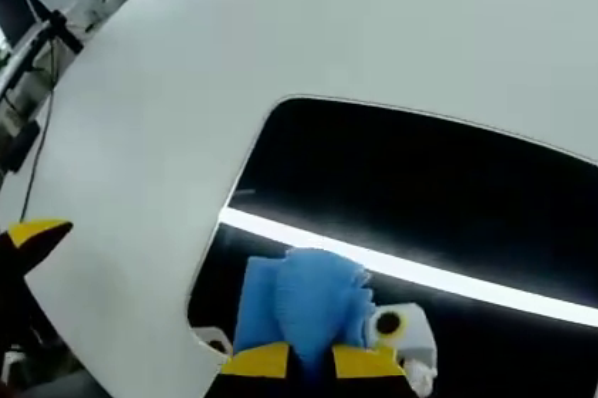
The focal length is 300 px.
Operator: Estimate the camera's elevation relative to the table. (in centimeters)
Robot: about 14.1 cm
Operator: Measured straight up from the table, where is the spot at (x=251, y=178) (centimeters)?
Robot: about 0.0 cm
